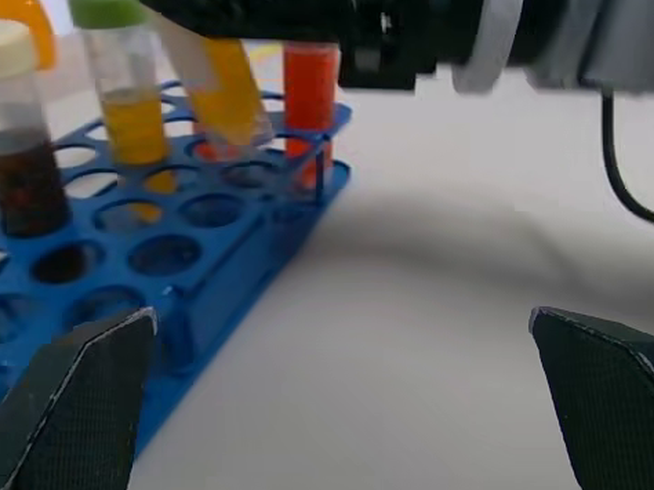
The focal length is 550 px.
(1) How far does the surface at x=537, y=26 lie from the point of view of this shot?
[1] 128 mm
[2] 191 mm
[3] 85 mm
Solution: [2]
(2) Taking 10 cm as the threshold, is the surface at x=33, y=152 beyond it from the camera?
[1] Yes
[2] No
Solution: [1]
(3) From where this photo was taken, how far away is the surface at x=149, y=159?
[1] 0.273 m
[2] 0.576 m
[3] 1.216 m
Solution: [1]
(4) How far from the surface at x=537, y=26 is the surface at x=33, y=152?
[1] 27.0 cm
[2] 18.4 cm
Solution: [2]
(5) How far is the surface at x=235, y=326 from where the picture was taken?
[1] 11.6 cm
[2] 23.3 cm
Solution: [2]
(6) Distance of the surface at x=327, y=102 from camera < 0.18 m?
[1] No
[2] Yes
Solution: [1]
